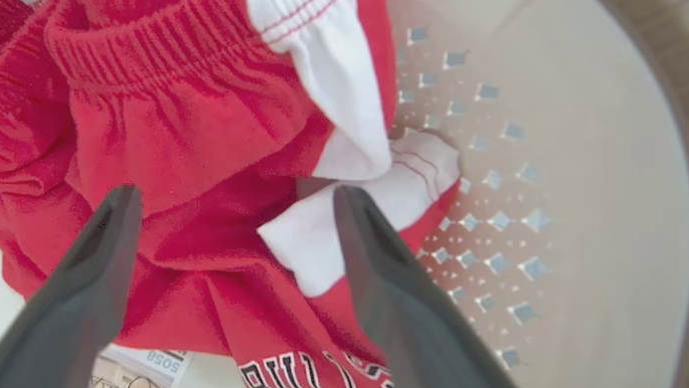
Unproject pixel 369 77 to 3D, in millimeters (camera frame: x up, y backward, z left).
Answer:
(29, -119, -6)

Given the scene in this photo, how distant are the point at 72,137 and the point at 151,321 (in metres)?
0.076

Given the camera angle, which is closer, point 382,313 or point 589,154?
point 382,313

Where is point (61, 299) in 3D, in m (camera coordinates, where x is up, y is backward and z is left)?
(-0.016, -0.067, 0.043)

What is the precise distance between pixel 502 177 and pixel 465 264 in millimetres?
34

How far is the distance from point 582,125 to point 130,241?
0.110 metres

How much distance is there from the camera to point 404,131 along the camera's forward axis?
18.4cm

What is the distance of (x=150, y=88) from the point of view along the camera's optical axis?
0.110 metres

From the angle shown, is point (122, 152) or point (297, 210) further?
point (297, 210)

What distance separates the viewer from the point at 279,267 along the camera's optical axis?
0.536 feet

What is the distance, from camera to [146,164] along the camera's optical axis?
0.123 metres

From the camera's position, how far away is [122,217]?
84mm

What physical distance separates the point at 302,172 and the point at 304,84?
4.8cm

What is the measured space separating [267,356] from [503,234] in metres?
0.086

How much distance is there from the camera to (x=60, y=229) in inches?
6.39

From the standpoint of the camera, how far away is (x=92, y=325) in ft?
0.236

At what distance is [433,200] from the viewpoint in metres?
0.169

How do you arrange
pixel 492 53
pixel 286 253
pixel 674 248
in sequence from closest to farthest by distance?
1. pixel 674 248
2. pixel 492 53
3. pixel 286 253

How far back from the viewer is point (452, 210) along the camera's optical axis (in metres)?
0.187

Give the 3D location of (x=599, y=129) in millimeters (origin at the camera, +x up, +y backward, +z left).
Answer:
(15, -125, -59)

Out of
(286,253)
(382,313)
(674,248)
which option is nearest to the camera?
(382,313)

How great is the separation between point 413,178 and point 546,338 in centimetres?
5.9

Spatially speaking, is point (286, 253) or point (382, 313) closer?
point (382, 313)
